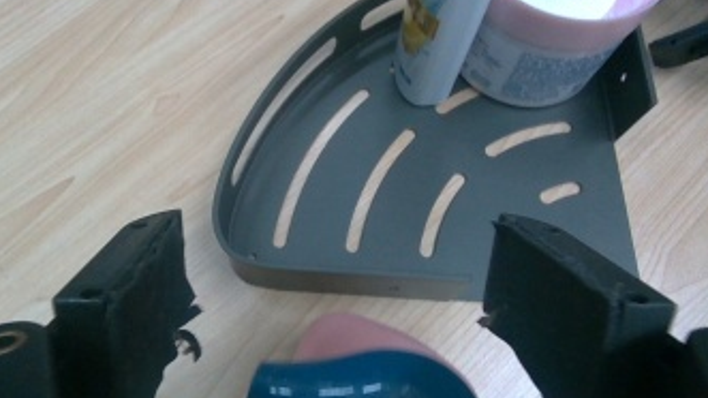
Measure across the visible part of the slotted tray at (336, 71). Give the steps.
Physical size ≈ 21.7 cm
Opposite edges: (245, 122), (616, 165)
Apparent size = sqrt((616 - 245)^2 + (165 - 122)^2) = 373 px
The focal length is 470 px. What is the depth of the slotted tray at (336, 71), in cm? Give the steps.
Distance = focal length * physical size / apparent size = 470 * 21.7 / 373 = 27.3 cm
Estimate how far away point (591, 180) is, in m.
0.267
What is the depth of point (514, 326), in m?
0.095
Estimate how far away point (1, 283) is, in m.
0.261
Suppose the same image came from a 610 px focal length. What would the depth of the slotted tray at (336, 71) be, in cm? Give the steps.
Distance = focal length * physical size / apparent size = 610 * 21.7 / 373 = 35.5 cm
